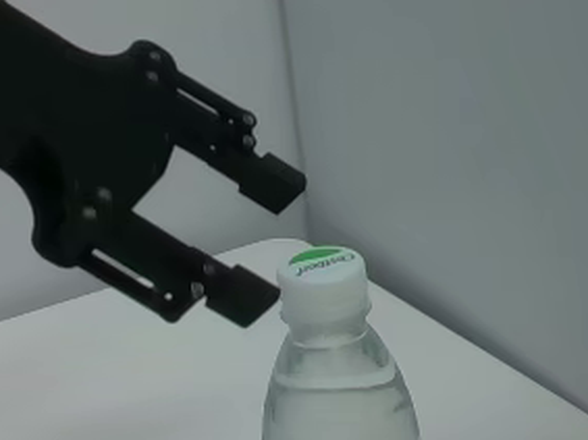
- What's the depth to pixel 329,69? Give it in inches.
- Approx. 33.1 in
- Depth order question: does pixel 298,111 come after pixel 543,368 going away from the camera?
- Yes
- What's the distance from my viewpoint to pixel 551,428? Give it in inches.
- Approx. 25.8 in
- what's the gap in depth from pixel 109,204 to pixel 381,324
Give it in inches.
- Approx. 14.9 in
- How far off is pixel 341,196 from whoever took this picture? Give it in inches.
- Approx. 34.6 in
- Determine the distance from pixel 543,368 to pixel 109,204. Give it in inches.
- Approx. 14.2 in
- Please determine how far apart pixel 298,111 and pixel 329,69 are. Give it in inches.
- Approx. 2.9 in
